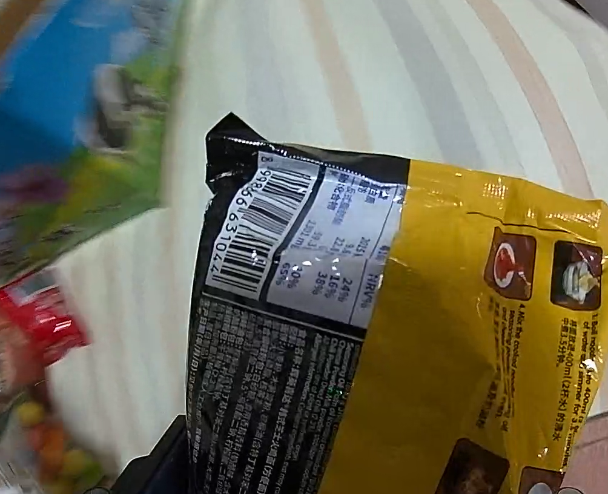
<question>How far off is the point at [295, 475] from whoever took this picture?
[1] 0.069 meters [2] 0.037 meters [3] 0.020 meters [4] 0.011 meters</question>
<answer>1</answer>
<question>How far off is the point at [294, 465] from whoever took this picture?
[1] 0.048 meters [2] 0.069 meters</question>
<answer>2</answer>
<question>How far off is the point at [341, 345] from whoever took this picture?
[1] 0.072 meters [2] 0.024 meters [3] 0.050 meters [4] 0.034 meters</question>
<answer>1</answer>
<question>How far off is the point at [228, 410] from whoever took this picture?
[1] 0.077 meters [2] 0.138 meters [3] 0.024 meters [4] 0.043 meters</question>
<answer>1</answer>
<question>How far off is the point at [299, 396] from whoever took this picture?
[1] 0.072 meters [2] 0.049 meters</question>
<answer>1</answer>
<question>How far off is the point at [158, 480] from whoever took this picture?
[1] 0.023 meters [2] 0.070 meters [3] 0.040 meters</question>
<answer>2</answer>
